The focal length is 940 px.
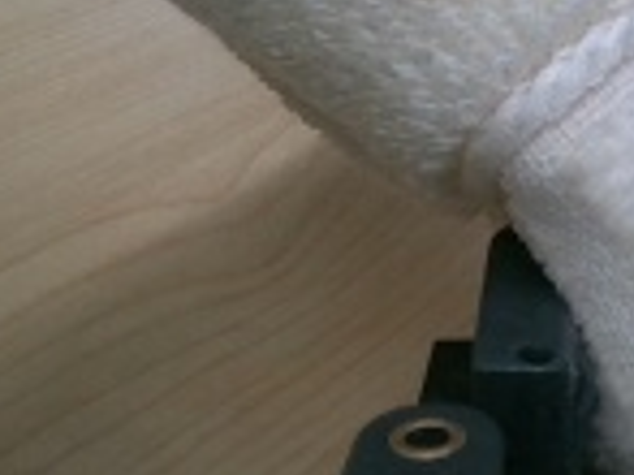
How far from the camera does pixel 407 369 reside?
22.4 centimetres

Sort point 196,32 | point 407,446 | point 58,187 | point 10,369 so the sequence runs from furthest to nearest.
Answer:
point 196,32 → point 58,187 → point 10,369 → point 407,446

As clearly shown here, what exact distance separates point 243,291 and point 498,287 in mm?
153

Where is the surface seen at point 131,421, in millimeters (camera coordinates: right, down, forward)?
(-38, 40, 218)

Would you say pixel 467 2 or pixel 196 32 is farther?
pixel 196 32

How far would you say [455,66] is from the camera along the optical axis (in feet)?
0.263

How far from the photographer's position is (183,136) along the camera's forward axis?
10.46 inches

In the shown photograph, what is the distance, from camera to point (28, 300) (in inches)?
9.27

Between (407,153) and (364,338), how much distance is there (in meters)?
0.146

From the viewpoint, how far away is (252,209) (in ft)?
0.824

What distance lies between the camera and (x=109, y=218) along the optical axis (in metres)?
0.249

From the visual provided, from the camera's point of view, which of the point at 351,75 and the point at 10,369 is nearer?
the point at 351,75

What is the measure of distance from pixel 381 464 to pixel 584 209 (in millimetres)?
29

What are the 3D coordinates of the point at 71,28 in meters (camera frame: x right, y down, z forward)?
(-0.067, -0.060, 0.288)

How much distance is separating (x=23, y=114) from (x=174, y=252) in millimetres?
60

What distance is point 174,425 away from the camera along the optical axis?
0.217m

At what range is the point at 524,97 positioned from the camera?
0.262 feet

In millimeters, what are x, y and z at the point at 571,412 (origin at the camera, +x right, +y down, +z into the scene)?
(21, 14, 74)

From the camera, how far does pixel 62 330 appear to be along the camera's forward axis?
0.758ft

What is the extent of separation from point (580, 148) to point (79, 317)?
17.3 centimetres

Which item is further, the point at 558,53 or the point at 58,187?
the point at 58,187

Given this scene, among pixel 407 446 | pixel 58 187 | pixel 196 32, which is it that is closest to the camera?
pixel 407 446

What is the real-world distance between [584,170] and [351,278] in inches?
6.35
